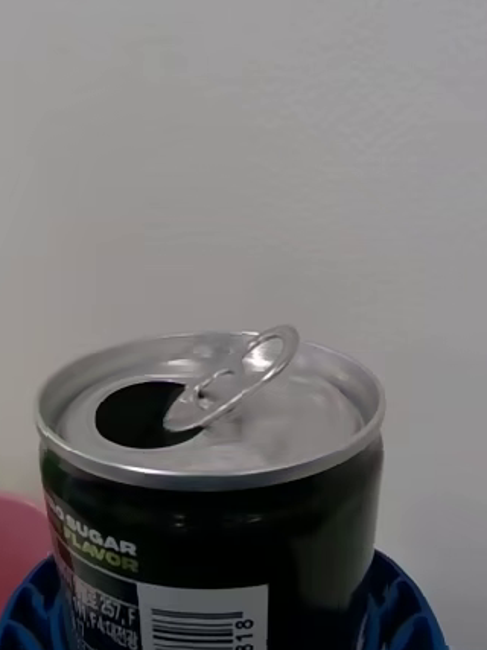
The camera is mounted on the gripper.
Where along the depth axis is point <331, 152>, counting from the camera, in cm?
Looks like 22.4 cm.

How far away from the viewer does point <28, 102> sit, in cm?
That's 28.1 cm.

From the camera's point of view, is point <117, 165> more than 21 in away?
no

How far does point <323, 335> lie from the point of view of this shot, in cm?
Roughly 25.1 cm.

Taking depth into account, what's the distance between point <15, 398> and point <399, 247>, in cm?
Roughly 25.4 cm.

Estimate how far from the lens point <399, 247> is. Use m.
Depth: 0.224 m.

